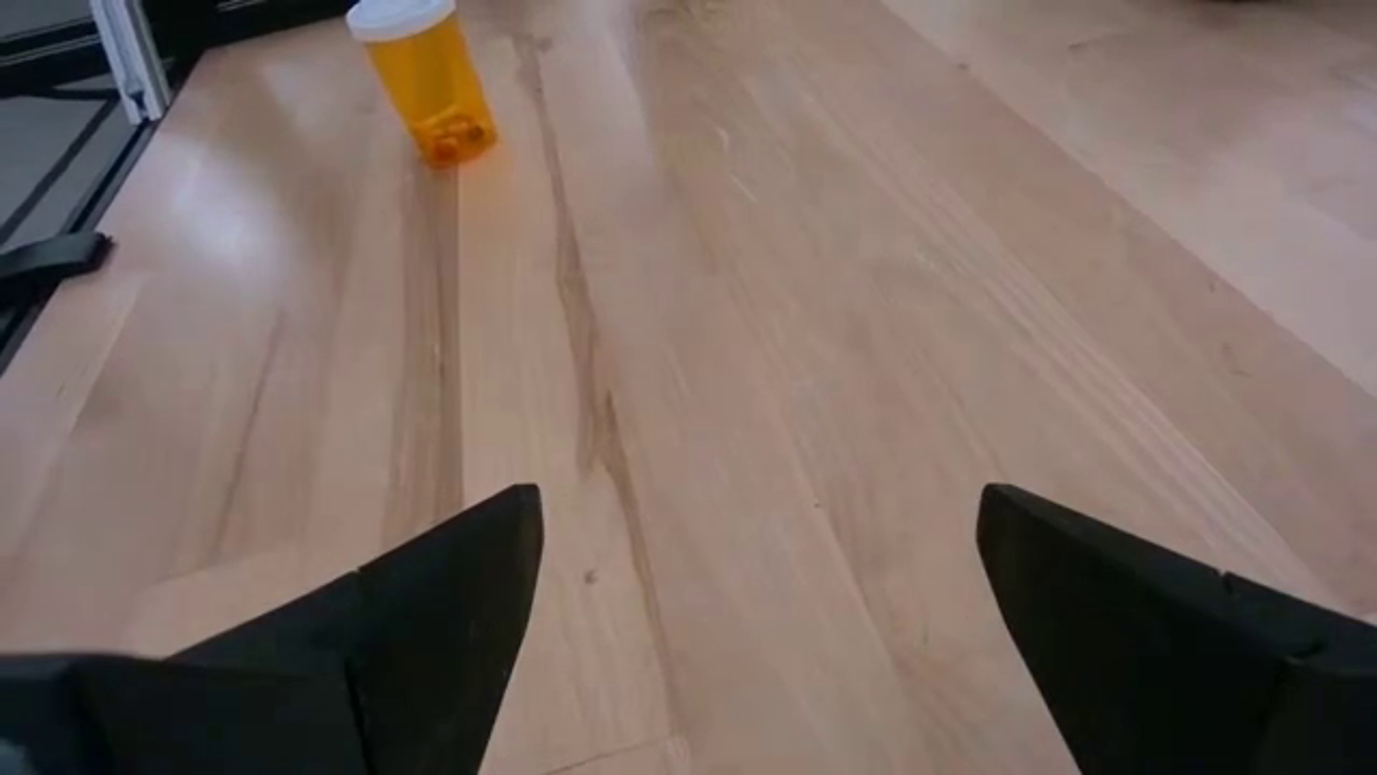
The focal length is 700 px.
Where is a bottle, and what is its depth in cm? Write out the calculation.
Location: (409, 33)
Opposite edges: (385, 89), (469, 61)
Size in pixels = √((469 − 385)² + (89 − 61)²) = 89 px
True size ≈ 3.8 cm
Depth = focal length × true size ÷ size in pixels = 700 × 3.8 ÷ 89 = 29.9 cm
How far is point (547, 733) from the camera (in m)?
0.151
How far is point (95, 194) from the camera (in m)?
0.365
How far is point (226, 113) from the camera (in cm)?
41.3
